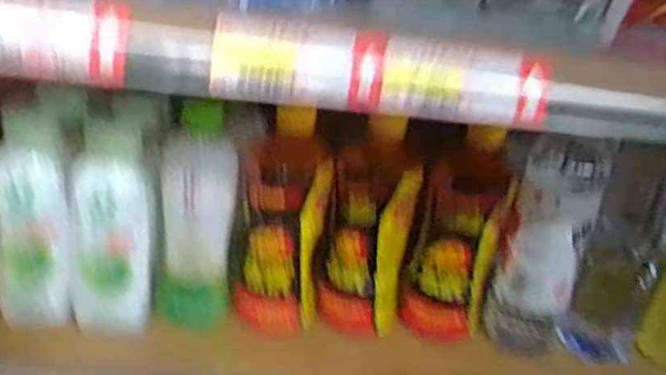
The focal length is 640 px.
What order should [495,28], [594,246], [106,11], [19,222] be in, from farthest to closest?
[594,246], [19,222], [495,28], [106,11]

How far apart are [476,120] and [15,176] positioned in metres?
0.327

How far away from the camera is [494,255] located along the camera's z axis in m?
0.522

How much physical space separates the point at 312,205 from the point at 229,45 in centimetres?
17.7

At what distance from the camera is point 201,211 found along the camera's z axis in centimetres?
48.2

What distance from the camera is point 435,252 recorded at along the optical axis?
52.8 cm

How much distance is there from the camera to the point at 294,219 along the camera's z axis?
49.8 centimetres

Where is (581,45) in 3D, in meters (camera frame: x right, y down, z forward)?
(0.152, -0.087, 0.391)

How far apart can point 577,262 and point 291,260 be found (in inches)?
8.94

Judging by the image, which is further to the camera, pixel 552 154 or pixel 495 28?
pixel 552 154

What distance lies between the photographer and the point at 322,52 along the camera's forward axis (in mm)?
383

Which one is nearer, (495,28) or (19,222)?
(495,28)

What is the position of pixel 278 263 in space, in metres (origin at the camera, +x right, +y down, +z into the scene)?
(-0.043, 0.061, 0.515)

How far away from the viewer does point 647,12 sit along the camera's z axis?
379mm

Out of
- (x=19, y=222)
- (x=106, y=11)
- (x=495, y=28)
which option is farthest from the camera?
(x=19, y=222)

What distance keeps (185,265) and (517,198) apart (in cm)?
26.4

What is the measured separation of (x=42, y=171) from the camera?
1.533 ft

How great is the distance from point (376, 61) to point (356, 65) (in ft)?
0.036

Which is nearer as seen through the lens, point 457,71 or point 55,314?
point 457,71

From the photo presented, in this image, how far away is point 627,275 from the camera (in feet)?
1.744

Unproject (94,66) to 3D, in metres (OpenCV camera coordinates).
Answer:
(-0.130, -0.066, 0.351)

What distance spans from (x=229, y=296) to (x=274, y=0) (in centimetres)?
25.5

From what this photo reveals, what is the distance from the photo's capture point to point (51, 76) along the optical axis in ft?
1.159
